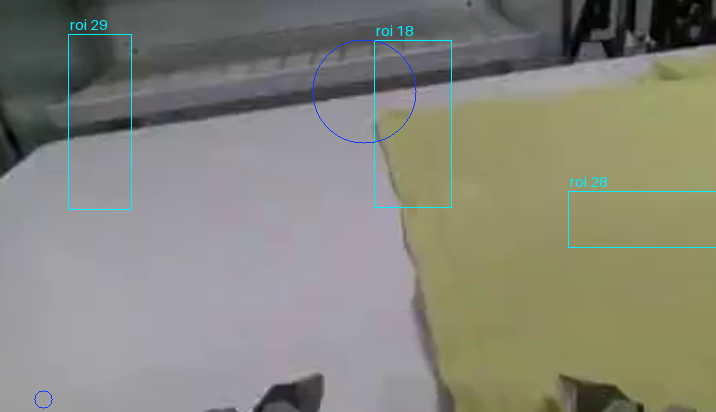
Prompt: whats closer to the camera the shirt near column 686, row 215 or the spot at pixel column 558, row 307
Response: The spot at pixel column 558, row 307

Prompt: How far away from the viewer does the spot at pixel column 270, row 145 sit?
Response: About 0.550 m

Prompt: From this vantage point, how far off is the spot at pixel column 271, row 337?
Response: About 0.288 m

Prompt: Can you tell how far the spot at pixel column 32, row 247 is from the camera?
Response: About 0.427 m

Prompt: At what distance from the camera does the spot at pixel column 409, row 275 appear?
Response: About 0.318 m

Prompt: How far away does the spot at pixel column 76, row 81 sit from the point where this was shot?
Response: About 1.245 m

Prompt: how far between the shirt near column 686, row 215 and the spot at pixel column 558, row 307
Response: About 0.120 m

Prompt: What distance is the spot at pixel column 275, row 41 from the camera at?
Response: About 1.307 m

